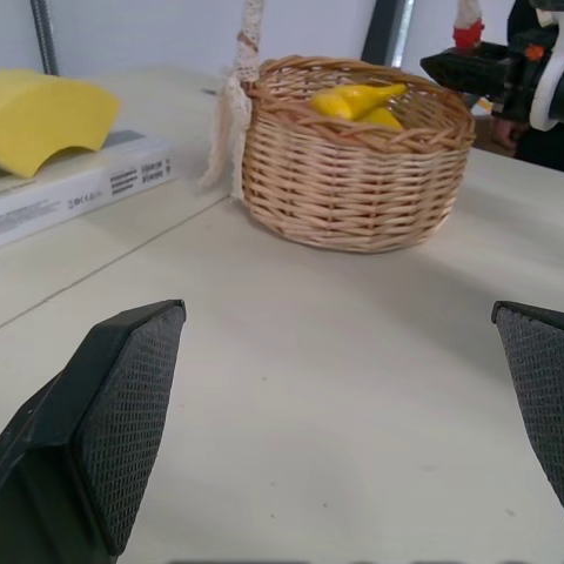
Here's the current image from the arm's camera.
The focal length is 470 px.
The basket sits 32.7 cm from the camera.
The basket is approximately 17.7 cm in width.
